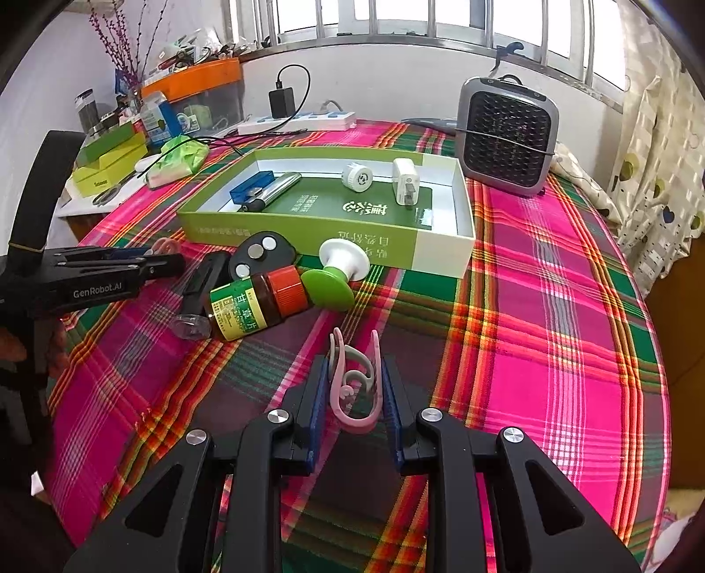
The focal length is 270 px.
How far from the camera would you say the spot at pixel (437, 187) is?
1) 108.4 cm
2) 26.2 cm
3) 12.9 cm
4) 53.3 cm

2

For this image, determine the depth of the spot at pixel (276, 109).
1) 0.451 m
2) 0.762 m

1

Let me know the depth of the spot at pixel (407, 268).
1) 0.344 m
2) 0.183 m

2

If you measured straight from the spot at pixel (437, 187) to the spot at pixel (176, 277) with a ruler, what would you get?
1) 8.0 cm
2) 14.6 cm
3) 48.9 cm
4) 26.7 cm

4

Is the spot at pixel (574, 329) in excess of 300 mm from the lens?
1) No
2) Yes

1

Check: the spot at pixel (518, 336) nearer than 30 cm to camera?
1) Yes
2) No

1

